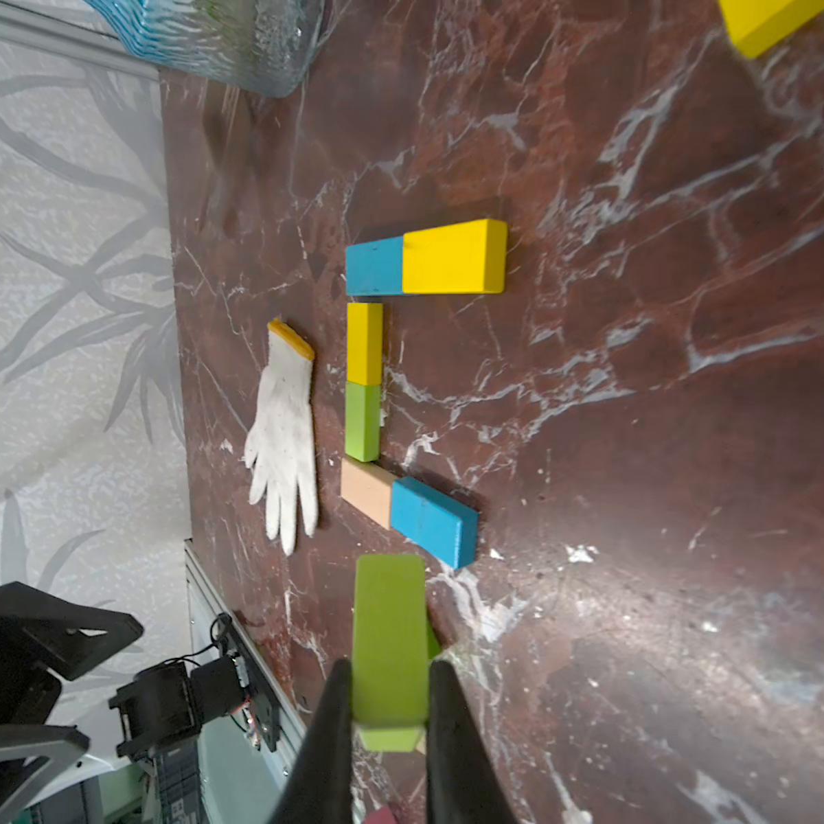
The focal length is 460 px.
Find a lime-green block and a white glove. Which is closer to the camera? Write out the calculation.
Lime-green block: pixel (391, 656), depth: about 9.0 cm
White glove: pixel (277, 450), depth: about 44.9 cm
Depths: 9.0 < 44.9
Closer to the camera: lime-green block
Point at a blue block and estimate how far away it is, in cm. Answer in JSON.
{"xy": [428, 516], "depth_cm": 26.6}
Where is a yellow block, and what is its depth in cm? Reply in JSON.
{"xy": [451, 255], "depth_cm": 22.9}
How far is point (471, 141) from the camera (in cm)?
23.0
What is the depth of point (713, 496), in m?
0.16
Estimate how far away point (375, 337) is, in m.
0.30
